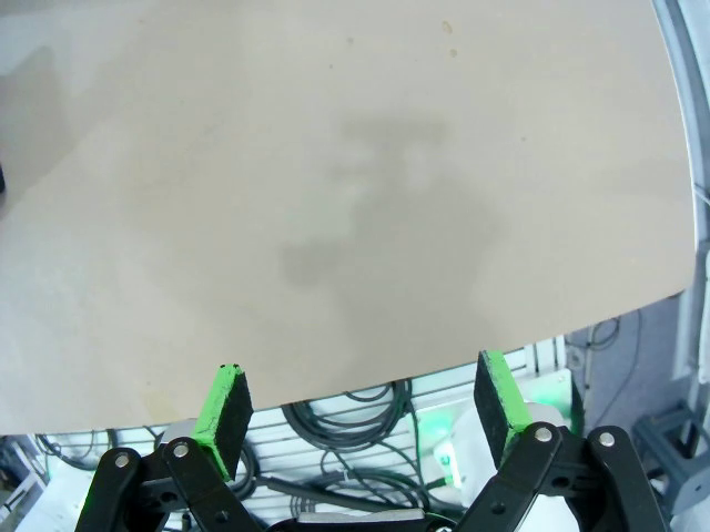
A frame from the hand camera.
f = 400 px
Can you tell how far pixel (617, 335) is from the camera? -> Close to 130.6 centimeters.
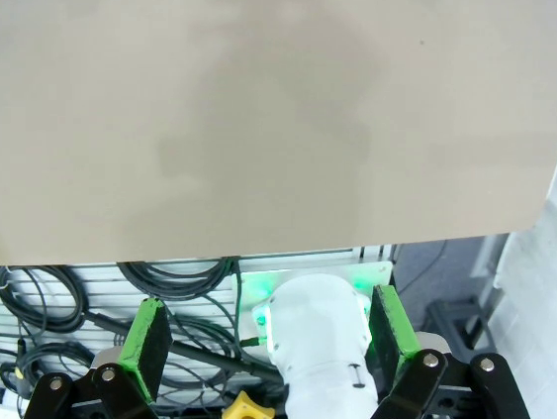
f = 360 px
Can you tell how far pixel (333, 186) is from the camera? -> Close to 28.9 centimeters.
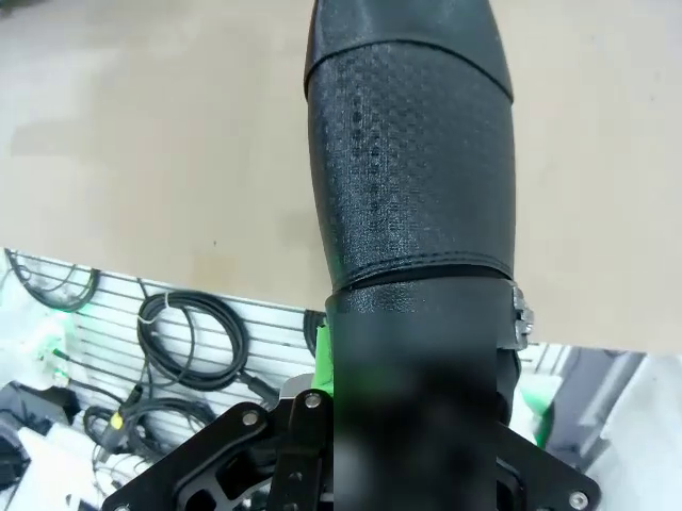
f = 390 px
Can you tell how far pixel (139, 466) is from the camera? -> Close to 69.4 centimeters.
